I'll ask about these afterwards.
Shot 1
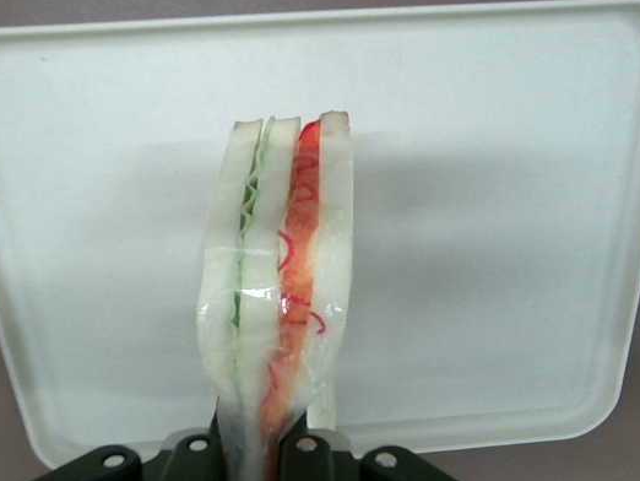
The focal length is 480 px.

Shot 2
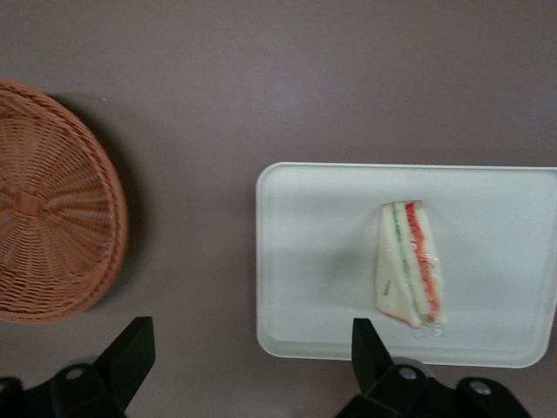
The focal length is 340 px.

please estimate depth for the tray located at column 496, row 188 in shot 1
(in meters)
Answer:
0.273 m.
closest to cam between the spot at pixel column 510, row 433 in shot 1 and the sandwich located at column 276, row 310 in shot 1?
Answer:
The sandwich located at column 276, row 310 in shot 1.
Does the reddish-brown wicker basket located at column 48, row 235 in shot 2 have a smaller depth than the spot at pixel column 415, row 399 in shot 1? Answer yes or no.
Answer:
No.
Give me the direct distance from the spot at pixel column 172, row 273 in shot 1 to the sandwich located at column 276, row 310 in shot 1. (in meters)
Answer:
0.151 m.
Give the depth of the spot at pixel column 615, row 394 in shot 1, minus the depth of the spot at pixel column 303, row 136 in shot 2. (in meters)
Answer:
-0.087 m.
